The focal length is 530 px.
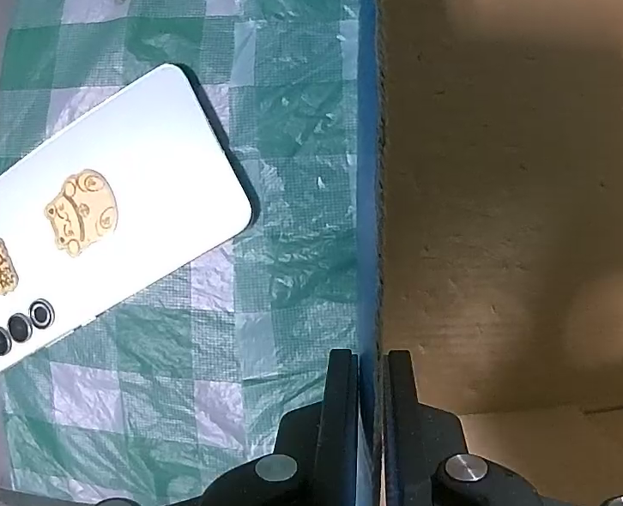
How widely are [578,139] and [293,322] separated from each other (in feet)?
0.46

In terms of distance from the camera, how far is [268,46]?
0.20 metres

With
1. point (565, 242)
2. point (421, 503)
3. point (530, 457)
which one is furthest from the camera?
point (565, 242)

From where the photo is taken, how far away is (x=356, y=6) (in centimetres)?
19.6

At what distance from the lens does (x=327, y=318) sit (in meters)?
0.21

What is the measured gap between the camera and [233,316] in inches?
8.23

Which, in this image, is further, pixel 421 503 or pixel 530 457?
pixel 530 457

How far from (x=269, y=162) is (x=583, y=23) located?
0.15 meters

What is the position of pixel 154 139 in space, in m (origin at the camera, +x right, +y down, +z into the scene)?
(-0.064, -0.045, 0.201)

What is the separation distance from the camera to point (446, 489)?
0.243ft

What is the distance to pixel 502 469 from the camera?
0.08m

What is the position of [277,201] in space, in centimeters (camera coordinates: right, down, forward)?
(-1.3, -2.0, 20.4)

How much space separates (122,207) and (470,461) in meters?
0.17

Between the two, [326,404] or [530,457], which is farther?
[530,457]

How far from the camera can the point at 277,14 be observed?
198 millimetres

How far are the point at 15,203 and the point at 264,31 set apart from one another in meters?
0.13

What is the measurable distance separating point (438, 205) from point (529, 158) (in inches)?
1.68

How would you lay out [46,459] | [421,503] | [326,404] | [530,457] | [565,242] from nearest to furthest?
[421,503], [326,404], [530,457], [565,242], [46,459]

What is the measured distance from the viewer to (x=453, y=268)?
20.0 centimetres

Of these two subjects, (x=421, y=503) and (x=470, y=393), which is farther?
(x=470, y=393)

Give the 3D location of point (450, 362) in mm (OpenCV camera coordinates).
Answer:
(55, 44, 203)

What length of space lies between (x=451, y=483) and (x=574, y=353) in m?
0.15

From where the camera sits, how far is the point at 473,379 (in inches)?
8.01
